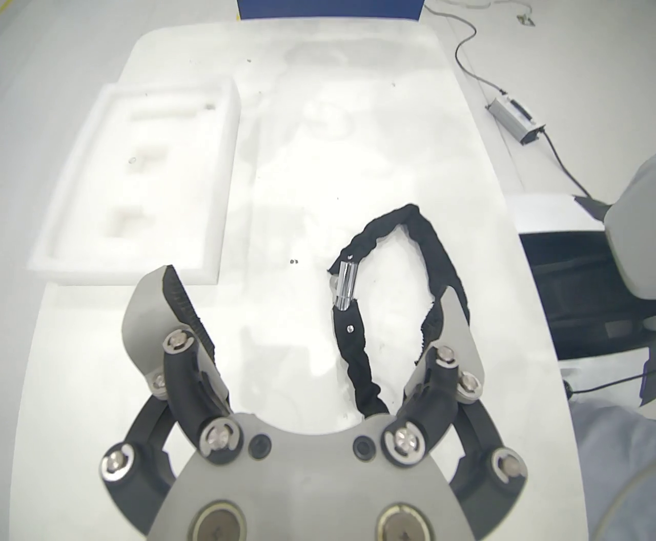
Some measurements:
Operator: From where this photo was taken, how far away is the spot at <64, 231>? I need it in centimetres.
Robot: Around 26.0 cm.
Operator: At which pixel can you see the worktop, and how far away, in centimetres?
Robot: <368, 133>, 36.1 cm
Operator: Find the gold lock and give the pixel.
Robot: This photo doesn't show any gold lock.
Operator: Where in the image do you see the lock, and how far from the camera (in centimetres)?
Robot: <347, 282>, 24.5 cm
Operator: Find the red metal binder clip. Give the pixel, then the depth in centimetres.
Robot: I don't see any red metal binder clip in this image.
